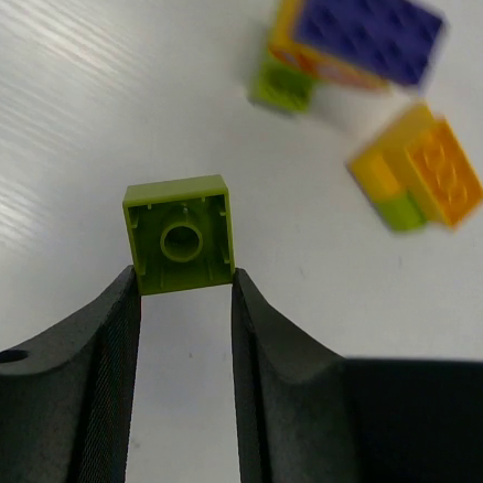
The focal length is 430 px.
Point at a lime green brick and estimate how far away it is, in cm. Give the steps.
Position in the image: (400, 212)
Endpoints: (384, 220), (418, 207)
Size in the image = sqrt((418 - 384)^2 + (220 - 207)^2) = 36 px
Actual size ≈ 2.3 cm
Depth = focal length * actual size / size in the image = 430 * 2.3 / 36 = 27.5 cm
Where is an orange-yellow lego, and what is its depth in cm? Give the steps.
Position in the image: (418, 157)
Endpoints: (382, 131), (461, 220)
Size in the image = sqrt((461 - 382)^2 + (220 - 131)^2) = 119 px
Actual size ≈ 7.3 cm
Depth = focal length * actual size / size in the image = 430 * 7.3 / 119 = 26.4 cm
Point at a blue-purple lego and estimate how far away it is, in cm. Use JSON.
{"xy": [354, 19], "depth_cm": 16.6}
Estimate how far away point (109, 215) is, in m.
0.25
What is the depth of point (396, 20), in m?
0.17
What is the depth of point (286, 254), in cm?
28.0
